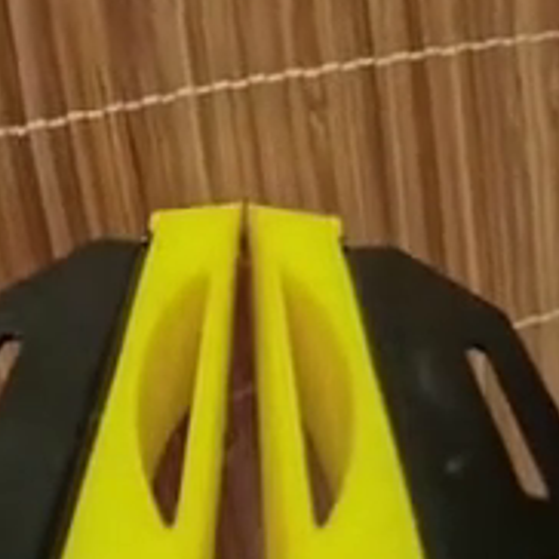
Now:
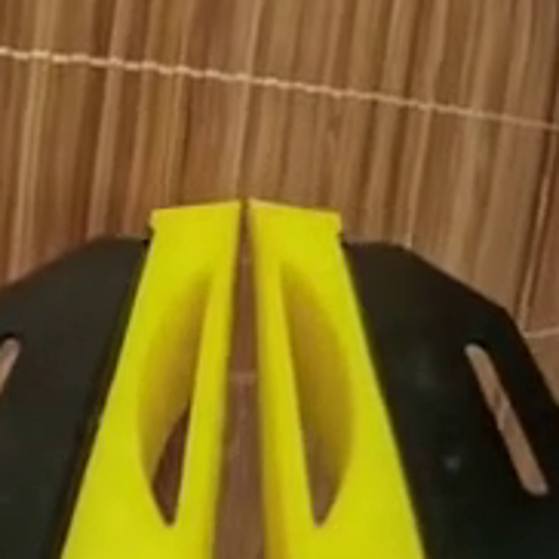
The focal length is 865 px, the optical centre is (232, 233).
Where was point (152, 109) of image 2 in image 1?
[91, 156]
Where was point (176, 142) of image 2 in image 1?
[128, 180]
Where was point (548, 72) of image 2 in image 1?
out of view
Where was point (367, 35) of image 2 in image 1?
out of view
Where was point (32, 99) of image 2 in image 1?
out of view
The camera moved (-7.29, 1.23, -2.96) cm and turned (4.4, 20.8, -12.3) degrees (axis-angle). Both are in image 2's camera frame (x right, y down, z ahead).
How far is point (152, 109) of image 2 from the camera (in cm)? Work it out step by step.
In image 1: (91, 156)
Lens distortion: small
With the camera's turn undone = (91, 156) rotated by (-4.4, -20.8, 12.3) degrees = (-248, 148)
Shift in x = -248 - 152 = -400 px
Pixels from centre = -248 - 232 = -480 px
Depth = (focal length * move right - pixels from centre * move ahead) / shift = (865 * (-7.29) - (-480) * (-2.96)) / (-400) = (-6305.85 - 1420.8) / (-400) = -7726.65 / (-400) = 19.3 cm
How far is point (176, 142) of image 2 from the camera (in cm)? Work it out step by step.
In image 1: (128, 180)
Lens distortion: small
With the camera's turn undone = (128, 180) rotated by (-4.4, -20.8, 12.3) degrees = (-209, 185)
Shift in x = -209 - 176 = -385 px
Pixels from centre = -209 - 232 = -441 px
Depth = (focal length * move right - pixels from centre * move ahead) / shift = (865 * (-7.29) - (-441) * (-2.96)) / (-385) = (-6305.85 - 1305.36) / (-385) = -7611.21 / (-385) = 19.8 cm
